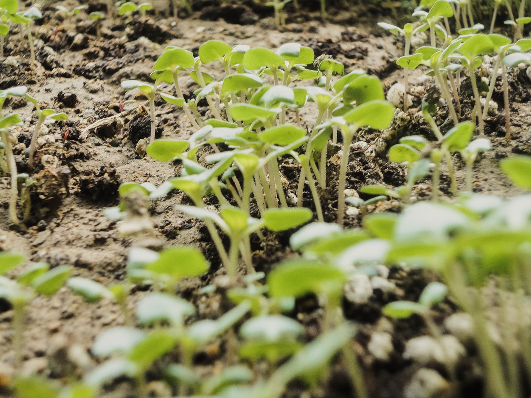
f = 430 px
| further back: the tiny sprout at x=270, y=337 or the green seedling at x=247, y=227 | green seedling |
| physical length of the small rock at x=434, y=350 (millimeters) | 10 |
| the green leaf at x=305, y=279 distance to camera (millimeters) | 55 |
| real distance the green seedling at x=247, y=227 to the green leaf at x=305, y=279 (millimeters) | 28 |
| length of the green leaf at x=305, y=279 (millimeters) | 10 |
